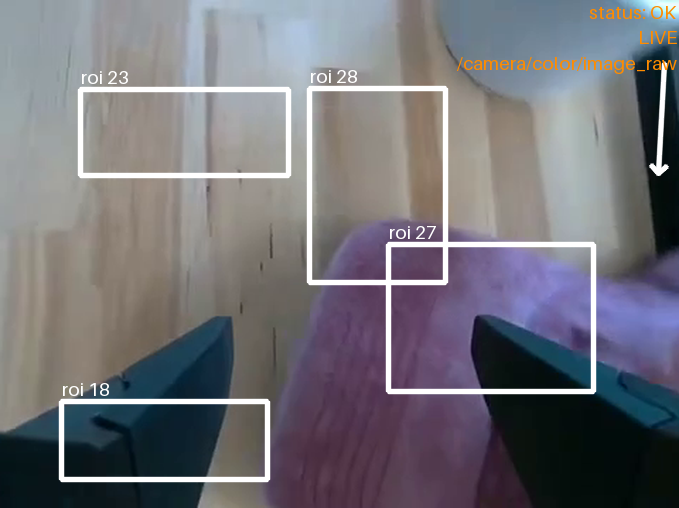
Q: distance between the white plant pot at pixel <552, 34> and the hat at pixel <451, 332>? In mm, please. Around 122 mm
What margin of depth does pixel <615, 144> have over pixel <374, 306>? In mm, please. Around 85 mm
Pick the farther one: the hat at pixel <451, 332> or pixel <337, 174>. Pixel <337, 174>
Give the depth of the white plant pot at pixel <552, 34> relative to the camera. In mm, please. Around 180 mm
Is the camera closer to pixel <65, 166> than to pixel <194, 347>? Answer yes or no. No
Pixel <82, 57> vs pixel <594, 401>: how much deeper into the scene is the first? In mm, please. Around 109 mm
